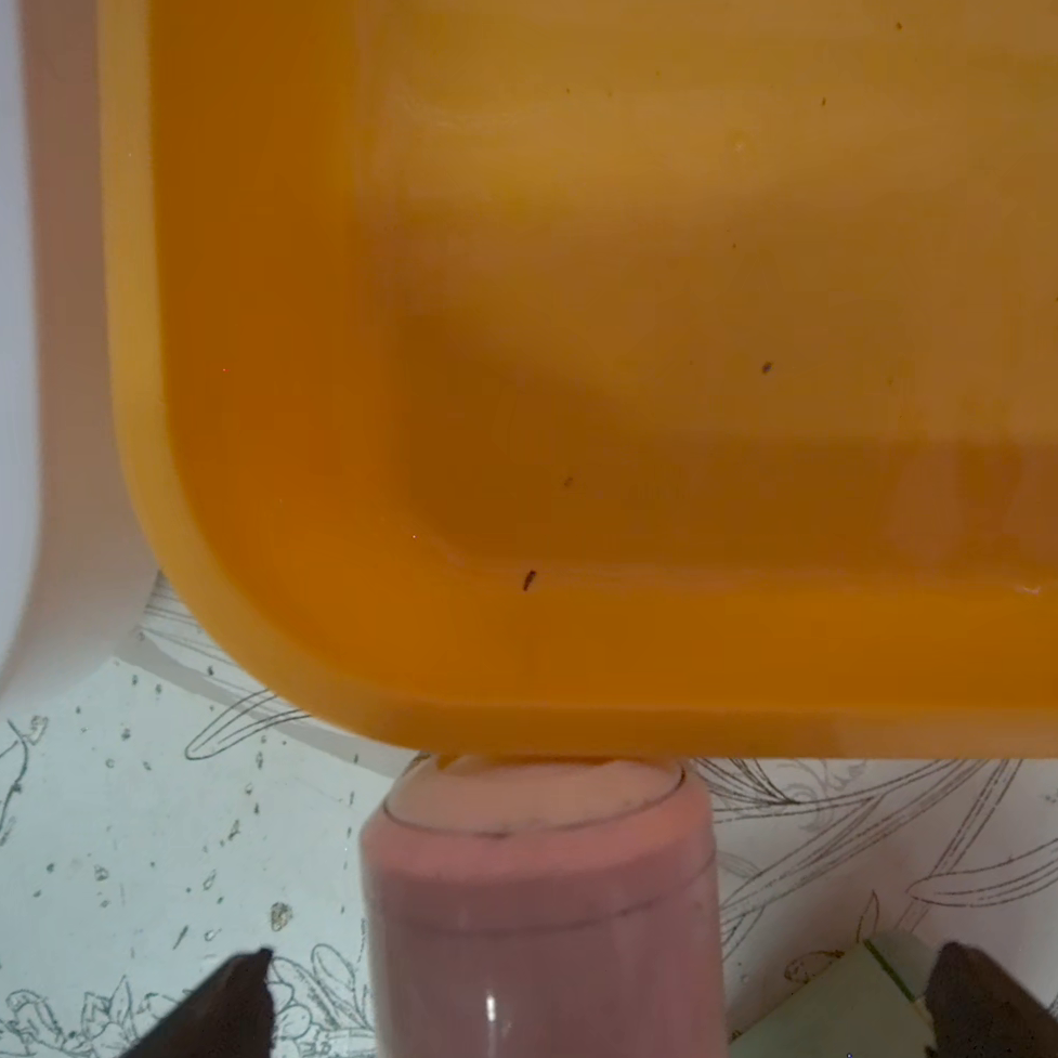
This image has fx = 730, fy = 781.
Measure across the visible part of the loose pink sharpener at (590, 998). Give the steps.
True span ≈ 5.1 cm
Opposite edges: (373, 1011), (722, 991)
Span in pixels = √((722 - 373)² + (1011 - 991)²) = 350 px
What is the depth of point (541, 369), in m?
0.18
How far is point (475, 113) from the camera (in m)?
0.17
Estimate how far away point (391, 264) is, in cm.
17.3
